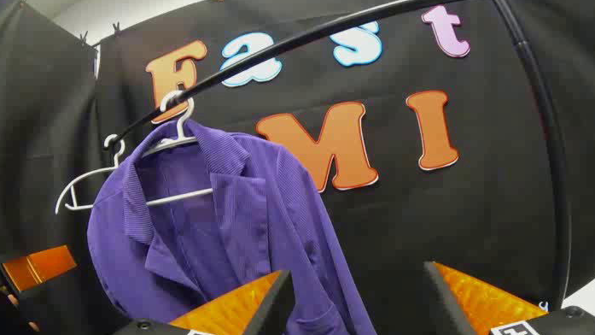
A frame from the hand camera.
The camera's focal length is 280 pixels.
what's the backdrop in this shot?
It's a black fabric backdrop with colorful cutout letters on it.
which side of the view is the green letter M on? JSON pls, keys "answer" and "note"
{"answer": null, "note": "the letter M is orange, not green; it's near the middle of the view"}
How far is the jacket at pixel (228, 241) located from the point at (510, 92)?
about 1148 mm
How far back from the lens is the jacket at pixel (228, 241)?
about 436 mm
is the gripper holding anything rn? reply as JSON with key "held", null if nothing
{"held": null}
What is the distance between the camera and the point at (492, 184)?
about 833 mm
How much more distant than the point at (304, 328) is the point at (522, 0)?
about 194 mm
